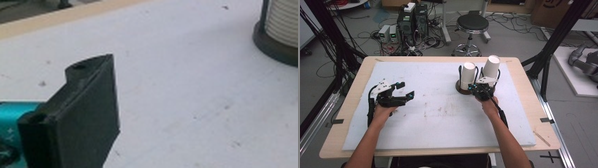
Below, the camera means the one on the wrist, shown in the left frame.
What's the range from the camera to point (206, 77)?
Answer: It's roughly 30.8 cm from the lens.
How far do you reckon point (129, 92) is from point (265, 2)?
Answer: Straight line: 17.3 cm.
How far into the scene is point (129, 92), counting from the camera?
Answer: It's about 28.8 cm away.
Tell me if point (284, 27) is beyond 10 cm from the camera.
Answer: yep
